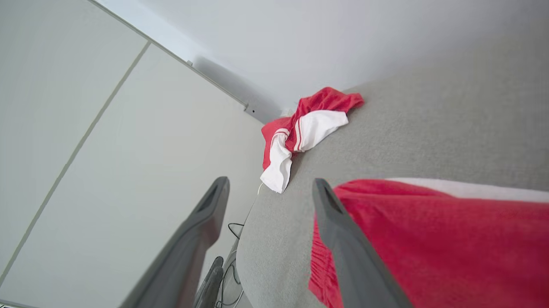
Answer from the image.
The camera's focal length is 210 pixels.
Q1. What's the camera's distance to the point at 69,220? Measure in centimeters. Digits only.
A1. 66.1

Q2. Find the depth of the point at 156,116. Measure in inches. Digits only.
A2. 29.9

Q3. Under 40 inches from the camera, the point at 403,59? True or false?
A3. True

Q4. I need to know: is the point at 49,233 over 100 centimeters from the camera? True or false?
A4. False

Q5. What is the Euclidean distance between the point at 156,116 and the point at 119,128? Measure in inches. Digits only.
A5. 4.8

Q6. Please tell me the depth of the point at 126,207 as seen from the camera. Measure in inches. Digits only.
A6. 28.6

